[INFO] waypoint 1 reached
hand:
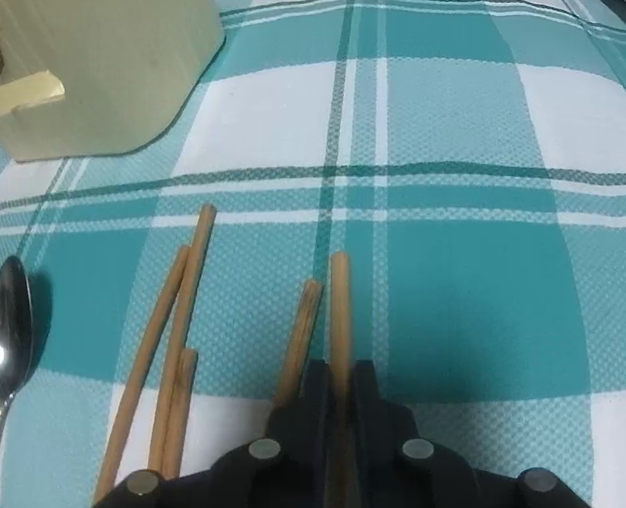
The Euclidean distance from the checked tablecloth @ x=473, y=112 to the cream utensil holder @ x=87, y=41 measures 18.5 cm.
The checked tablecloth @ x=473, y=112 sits 17.3 cm from the camera.
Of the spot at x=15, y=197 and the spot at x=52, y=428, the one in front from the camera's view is the spot at x=52, y=428.
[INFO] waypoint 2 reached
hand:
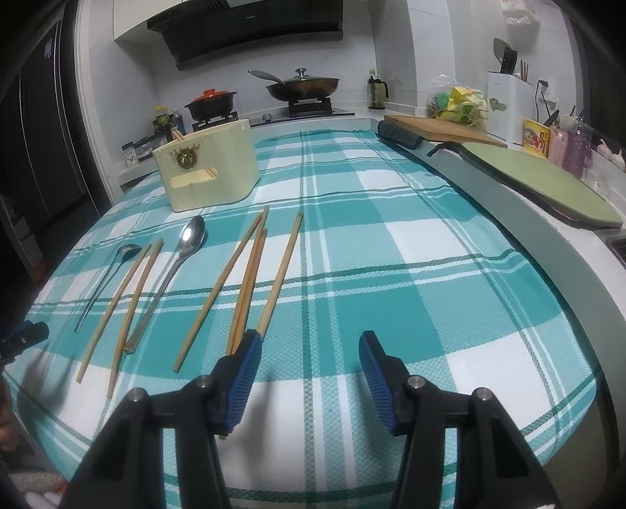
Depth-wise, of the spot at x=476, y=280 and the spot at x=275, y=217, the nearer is the spot at x=476, y=280.
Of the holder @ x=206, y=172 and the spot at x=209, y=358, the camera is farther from the holder @ x=206, y=172.
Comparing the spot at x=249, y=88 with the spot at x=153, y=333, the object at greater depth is the spot at x=249, y=88.
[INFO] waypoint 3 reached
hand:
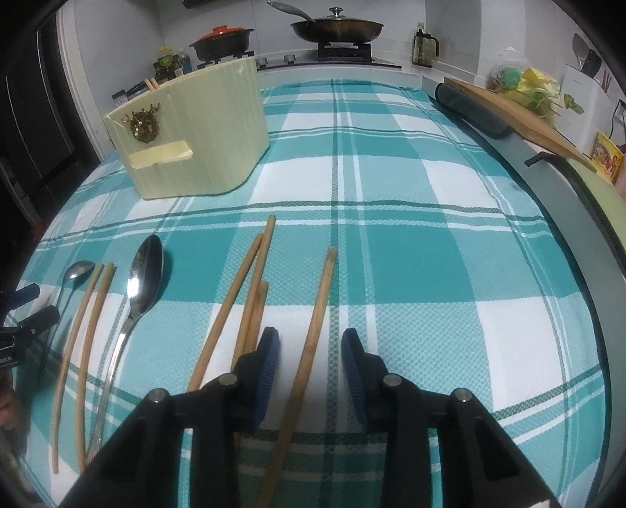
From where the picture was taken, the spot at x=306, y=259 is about 16.7 cm away.
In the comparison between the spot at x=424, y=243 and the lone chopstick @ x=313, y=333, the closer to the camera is the lone chopstick @ x=313, y=333.
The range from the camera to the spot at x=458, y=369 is 11.2 cm.
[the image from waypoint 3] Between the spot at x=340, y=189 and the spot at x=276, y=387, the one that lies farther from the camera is the spot at x=340, y=189.
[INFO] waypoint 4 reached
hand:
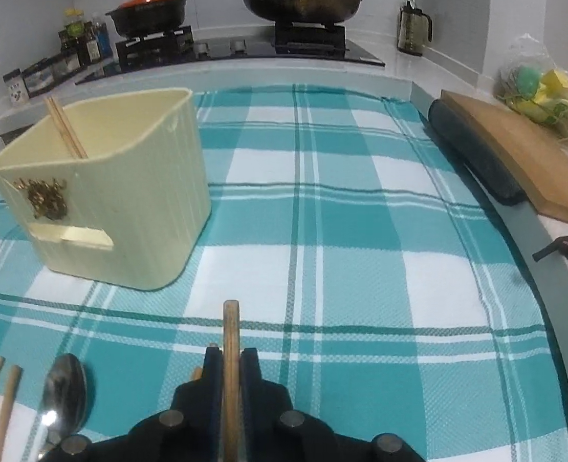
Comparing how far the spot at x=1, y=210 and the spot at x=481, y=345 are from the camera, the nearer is the spot at x=481, y=345.
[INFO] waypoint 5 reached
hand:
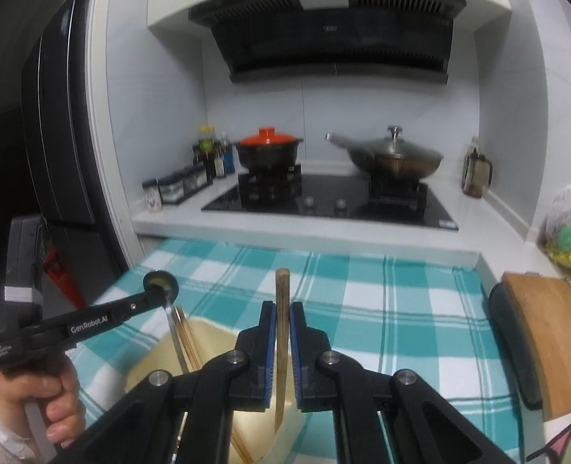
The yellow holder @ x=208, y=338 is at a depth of 25.3 cm.
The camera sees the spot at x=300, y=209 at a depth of 68.9 cm.
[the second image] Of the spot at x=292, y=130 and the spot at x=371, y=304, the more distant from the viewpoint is the spot at x=292, y=130.
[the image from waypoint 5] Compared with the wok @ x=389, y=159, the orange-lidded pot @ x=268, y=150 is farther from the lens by 15.5 cm.
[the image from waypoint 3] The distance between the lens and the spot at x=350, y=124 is 30.2 cm.
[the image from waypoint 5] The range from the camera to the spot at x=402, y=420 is 5.0 cm.
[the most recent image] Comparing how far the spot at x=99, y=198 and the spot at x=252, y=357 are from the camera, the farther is the spot at x=99, y=198.
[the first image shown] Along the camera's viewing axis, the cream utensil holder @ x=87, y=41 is 13.8 cm out.
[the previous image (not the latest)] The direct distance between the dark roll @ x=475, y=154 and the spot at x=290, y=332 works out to 33.8 cm.
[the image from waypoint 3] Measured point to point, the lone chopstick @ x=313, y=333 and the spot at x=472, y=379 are 10.1 cm apart.
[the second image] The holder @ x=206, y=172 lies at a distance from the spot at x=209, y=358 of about 29.5 cm.
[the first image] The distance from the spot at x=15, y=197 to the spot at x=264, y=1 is 23.1 cm.
